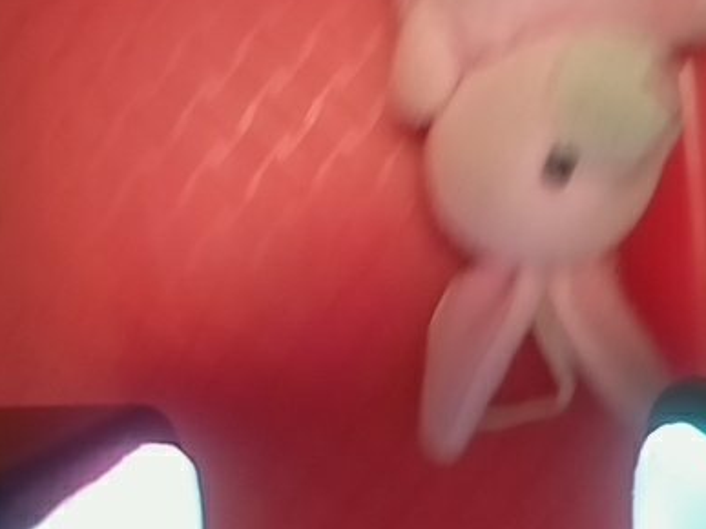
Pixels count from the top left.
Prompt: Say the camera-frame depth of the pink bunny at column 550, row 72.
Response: The pink bunny at column 550, row 72 sits 74 millimeters from the camera.

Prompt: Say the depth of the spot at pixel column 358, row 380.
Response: The spot at pixel column 358, row 380 sits 111 millimeters from the camera.

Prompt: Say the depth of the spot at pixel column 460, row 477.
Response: The spot at pixel column 460, row 477 sits 114 millimeters from the camera.

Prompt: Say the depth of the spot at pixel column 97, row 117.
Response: The spot at pixel column 97, row 117 sits 105 millimeters from the camera.

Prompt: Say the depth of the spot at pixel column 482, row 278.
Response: The spot at pixel column 482, row 278 sits 97 millimeters from the camera.

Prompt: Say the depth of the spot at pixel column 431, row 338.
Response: The spot at pixel column 431, row 338 sits 101 millimeters from the camera.

